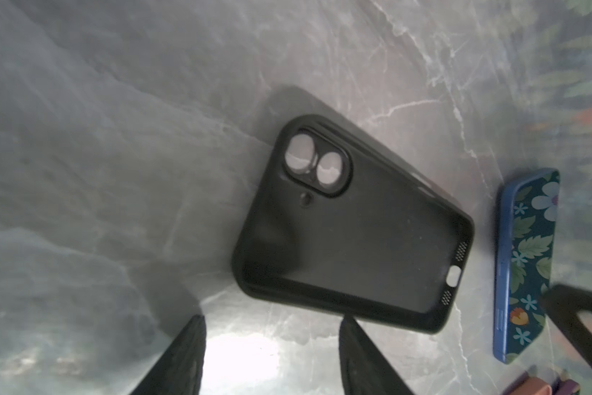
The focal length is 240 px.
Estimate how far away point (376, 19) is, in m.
0.119
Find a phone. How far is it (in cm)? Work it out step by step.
Pixel: (528, 212)
Opposite edges: (514, 358), (531, 174)
Apparent size = sqrt((531 - 514)^2 + (358 - 174)^2) = 185 px
Physical size: about 14.7 cm
Distance = focal length * physical size / apparent size = 240 * 14.7 / 185 = 19.1 cm
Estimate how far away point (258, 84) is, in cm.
9.9
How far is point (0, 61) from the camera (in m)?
0.068
